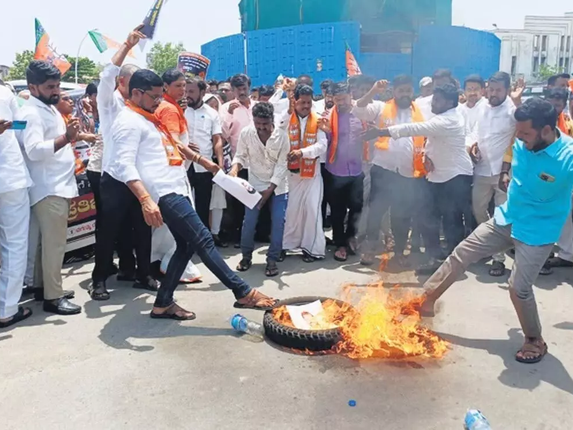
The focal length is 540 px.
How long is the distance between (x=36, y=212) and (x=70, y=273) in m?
1.59

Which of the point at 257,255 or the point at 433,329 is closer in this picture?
the point at 433,329

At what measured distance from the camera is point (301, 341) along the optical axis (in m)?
3.96

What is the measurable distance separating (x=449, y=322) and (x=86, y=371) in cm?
291

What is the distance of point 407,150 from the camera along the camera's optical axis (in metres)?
6.22

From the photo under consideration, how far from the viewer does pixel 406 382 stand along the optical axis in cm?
352

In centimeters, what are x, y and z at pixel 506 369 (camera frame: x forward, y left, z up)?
(373, -154, -108)

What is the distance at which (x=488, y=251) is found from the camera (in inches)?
168

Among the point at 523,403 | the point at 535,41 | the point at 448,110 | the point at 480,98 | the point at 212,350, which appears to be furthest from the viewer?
the point at 535,41

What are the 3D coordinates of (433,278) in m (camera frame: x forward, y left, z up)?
(4.57, -1.25, -0.54)

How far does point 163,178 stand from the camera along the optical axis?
4.40 metres

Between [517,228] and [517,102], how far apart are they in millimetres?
3617

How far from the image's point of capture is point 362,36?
13749 millimetres

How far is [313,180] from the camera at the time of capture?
6.44 metres

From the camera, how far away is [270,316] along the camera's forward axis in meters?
4.32

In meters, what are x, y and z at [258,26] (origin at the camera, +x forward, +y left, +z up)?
(23.02, 1.21, 8.07)

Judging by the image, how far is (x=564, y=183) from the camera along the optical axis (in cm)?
363

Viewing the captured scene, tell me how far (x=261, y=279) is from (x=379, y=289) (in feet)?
4.26

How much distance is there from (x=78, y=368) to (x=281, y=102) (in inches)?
212

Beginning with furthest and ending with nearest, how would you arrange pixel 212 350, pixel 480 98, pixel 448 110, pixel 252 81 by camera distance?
pixel 252 81, pixel 480 98, pixel 448 110, pixel 212 350

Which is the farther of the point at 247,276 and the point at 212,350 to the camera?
the point at 247,276

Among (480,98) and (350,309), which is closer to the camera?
(350,309)

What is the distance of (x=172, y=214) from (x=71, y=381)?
145cm
